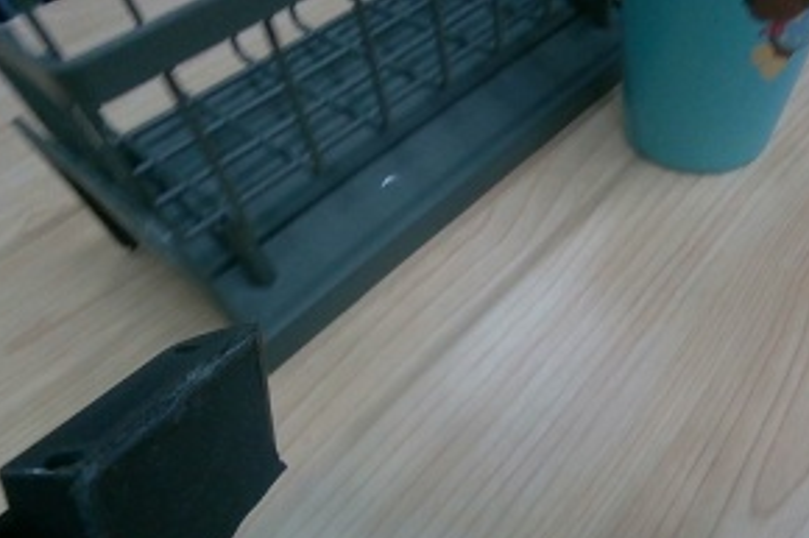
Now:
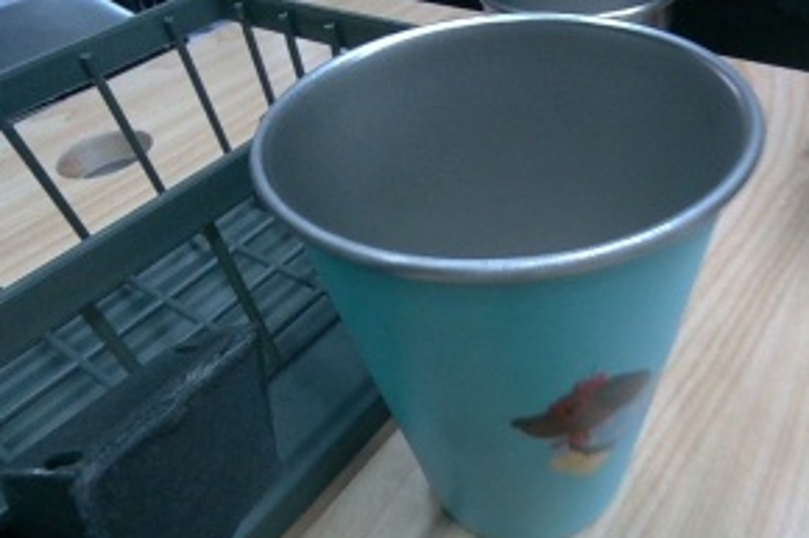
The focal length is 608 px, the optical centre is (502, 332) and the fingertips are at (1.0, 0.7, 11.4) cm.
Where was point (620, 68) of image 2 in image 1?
out of view
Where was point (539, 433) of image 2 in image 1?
[756, 13]
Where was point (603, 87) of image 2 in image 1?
out of view
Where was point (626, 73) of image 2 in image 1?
out of view
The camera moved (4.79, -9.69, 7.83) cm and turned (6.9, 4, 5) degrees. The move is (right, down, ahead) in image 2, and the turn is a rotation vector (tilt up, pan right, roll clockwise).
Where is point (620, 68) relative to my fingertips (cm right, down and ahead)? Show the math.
Match in image 1: out of view, so can't triangulate
Depth ~ 12.6 cm
Right of the camera = (x - centre x) * depth / focal length = (620 - 502) * 12.6 / 608 = 2.4 cm
Down from the camera = (y - centre y) * depth / focal length = (68 - 332) * 12.6 / 608 = -5.5 cm
From the fingertips = (right, down, depth) - fingertips = (2.4, -5.5, 12.6) - (1.0, 0.7, 11.4) = (1.4, -6.2, 1.2) cm
Would the fingertips close on that exact spot? no
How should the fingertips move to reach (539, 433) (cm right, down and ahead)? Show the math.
Match in image 1: (756, 13)
Lens distortion: small
With the camera's turn undone = (756, 13) rotated by (-6.9, -4, -5) degrees = (672, 90)
Disparity in y = 90 - 433 = -343 px
Pixels from centre = 90 - 332 = -242 px
Depth = (focal length * move down - pixels from centre * move ahead) / disparity = (608 * (-9.69) - (-242) * 7.83) / (-343) = (-5891.52 - (-1894.86)) / (-343) = -3996.66 / (-343) = 11.7 cm
Right of the camera = (x - centre x) * depth / focal length = (539 - 502) * 11.7 / 608 = 0.7 cm
Down from the camera = (y - centre y) * depth / focal length = (433 - 332) * 11.7 / 608 = 1.9 cm
From the fingertips = (right, down, depth) - fingertips = (0.7, 1.9, 11.7) - (1.0, 0.7, 11.4) = (-0.3, 1.2, 0.3) cm
Would the fingertips close on that exact spot? maybe
